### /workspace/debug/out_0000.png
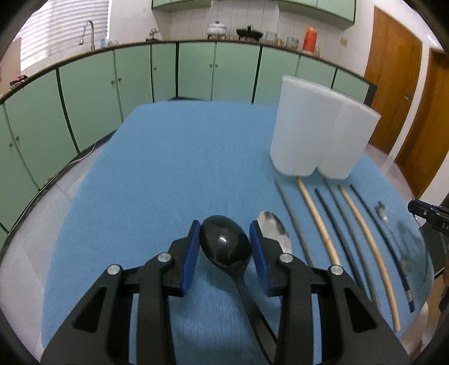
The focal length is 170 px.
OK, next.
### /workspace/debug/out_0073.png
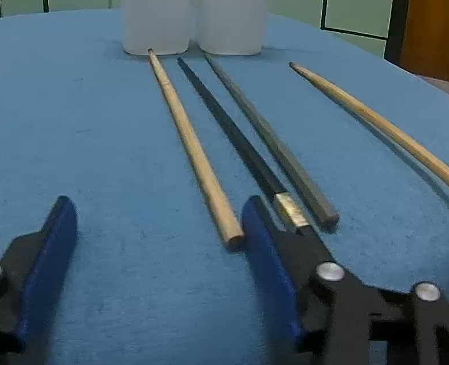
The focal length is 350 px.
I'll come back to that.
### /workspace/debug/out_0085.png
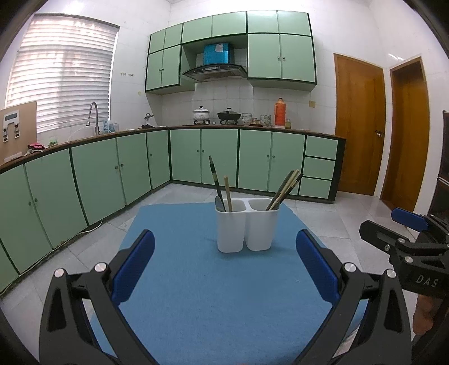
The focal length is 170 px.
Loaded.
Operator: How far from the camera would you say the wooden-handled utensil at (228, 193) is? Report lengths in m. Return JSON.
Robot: {"result_m": 0.33}
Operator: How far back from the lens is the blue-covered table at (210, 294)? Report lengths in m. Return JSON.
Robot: {"result_m": 0.29}
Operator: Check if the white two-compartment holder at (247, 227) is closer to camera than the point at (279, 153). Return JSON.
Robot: {"result": true}
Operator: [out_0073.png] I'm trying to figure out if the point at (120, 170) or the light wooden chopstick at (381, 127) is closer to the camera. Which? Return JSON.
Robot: {"result": "point at (120, 170)"}
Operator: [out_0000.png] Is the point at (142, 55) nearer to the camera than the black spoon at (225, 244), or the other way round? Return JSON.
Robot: {"result": "black spoon at (225, 244)"}
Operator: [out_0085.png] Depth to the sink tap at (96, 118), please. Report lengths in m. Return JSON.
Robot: {"result_m": 1.40}
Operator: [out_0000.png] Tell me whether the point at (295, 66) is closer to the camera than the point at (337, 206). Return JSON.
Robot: {"result": false}
